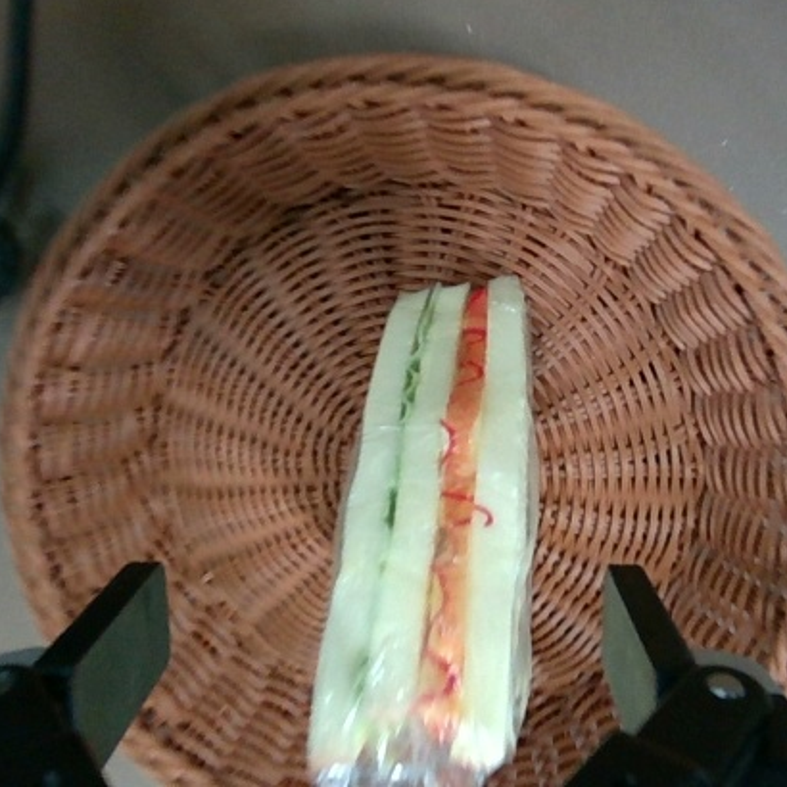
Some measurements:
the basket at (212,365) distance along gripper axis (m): 0.138
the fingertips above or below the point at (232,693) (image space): above
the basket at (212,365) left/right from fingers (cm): left by 8.1
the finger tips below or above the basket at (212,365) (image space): below
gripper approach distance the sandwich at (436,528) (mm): 39
